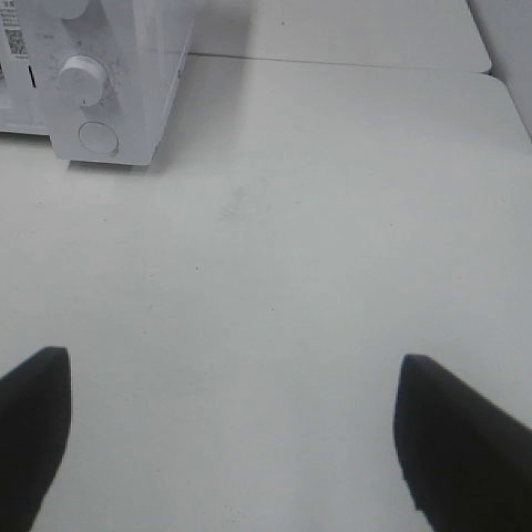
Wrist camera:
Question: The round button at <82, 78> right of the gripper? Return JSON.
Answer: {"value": false}

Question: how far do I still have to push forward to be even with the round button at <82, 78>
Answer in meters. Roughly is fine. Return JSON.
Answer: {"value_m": 0.37}

